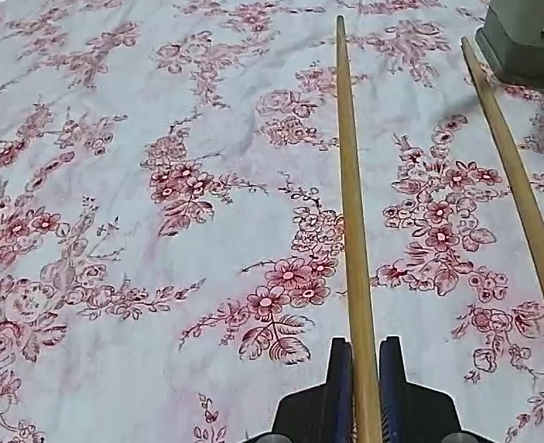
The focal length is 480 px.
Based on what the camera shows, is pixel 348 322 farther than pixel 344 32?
No

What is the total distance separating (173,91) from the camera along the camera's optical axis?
222 millimetres

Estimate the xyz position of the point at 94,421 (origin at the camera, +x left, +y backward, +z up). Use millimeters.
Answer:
(53, -122, -56)

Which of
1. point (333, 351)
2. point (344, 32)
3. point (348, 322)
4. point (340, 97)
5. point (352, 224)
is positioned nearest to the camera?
point (333, 351)

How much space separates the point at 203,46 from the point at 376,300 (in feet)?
0.57

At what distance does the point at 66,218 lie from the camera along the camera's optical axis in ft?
0.57

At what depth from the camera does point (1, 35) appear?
11.53 inches

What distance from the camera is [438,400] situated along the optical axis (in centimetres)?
8.5

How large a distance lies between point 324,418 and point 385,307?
0.210ft

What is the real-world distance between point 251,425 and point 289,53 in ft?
0.61

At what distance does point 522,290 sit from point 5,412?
6.76 inches

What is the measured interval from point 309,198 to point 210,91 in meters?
0.08

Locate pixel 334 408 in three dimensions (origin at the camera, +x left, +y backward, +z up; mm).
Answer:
(-11, -86, -36)

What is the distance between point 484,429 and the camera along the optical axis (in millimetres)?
112

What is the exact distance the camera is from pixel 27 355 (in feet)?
0.45

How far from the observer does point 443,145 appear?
0.19 m

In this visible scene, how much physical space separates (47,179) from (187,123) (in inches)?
2.59

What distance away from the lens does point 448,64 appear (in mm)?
230

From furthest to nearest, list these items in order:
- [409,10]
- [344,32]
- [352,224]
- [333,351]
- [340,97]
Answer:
[409,10]
[344,32]
[340,97]
[352,224]
[333,351]

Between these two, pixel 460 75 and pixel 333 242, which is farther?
pixel 460 75

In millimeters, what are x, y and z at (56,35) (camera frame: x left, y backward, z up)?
(148, -278, 121)

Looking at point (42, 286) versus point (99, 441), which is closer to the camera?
point (99, 441)

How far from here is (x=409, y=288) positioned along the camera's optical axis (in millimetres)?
145
